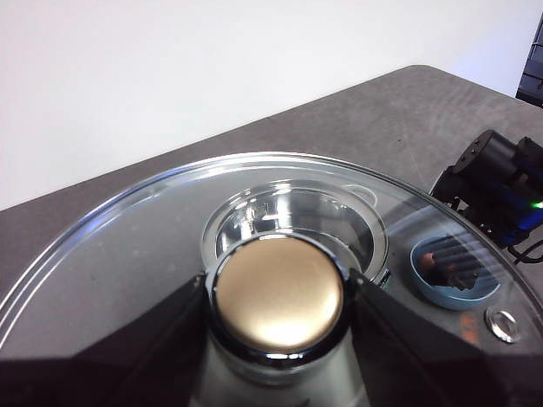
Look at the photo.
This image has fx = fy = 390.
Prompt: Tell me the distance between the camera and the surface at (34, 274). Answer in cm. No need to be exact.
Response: 17 cm.

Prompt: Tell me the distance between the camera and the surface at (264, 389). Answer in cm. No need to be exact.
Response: 11 cm.

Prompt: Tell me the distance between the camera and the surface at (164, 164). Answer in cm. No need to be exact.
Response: 89 cm.

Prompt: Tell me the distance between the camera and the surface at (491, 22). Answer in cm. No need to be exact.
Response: 128 cm.

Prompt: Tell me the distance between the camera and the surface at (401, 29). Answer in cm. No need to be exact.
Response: 109 cm.

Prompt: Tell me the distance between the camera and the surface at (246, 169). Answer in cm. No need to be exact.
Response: 21 cm.

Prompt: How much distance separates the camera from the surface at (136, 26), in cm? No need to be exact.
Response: 74 cm.

